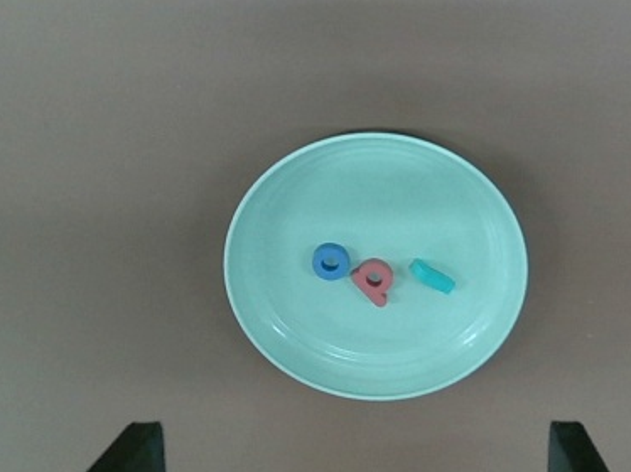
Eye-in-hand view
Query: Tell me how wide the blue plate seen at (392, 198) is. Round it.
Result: The blue plate seen at (392, 198): about 20 cm.
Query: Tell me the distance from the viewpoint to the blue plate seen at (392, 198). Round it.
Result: Approximately 43 cm.
